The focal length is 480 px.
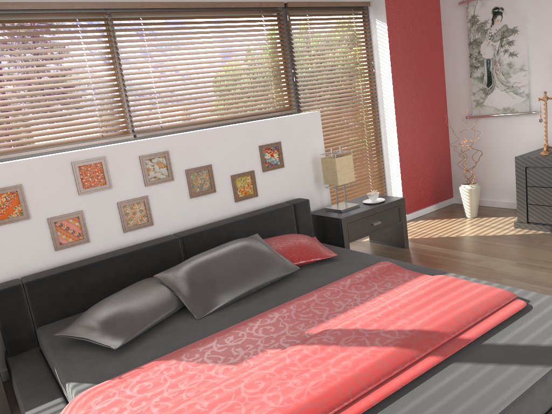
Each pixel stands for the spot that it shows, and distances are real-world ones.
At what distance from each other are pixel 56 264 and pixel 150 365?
122 cm

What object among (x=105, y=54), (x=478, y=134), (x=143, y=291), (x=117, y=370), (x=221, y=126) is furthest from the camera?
(x=478, y=134)

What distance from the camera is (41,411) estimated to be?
2.01m

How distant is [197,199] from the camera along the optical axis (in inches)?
130

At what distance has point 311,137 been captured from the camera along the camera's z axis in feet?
12.6

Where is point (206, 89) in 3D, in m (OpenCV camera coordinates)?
(-0.53, -0.90, 3.64)

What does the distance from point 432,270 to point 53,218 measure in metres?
2.17

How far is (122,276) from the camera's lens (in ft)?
9.40

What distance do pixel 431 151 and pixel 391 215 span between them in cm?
141

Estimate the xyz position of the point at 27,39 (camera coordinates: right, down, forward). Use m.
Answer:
(-1.50, -1.01, 2.88)

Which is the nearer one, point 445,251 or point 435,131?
point 445,251

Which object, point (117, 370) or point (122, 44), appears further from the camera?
point (122, 44)

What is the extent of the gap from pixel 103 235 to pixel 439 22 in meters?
3.82

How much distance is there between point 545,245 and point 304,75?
2.32 metres

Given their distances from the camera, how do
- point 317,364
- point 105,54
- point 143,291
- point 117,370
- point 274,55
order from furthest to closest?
point 274,55 → point 105,54 → point 143,291 → point 117,370 → point 317,364

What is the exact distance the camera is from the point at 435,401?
4.98ft

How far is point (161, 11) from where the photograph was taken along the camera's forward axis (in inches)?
132

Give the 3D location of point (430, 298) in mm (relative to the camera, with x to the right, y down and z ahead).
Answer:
(691, 410, 2131)

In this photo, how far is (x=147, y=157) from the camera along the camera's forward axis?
3073 mm

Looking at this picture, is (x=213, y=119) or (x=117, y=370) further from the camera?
(x=213, y=119)

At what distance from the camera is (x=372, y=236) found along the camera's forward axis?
4.22m

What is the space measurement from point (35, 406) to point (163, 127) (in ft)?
6.48

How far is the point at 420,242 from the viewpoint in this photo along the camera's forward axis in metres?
4.04
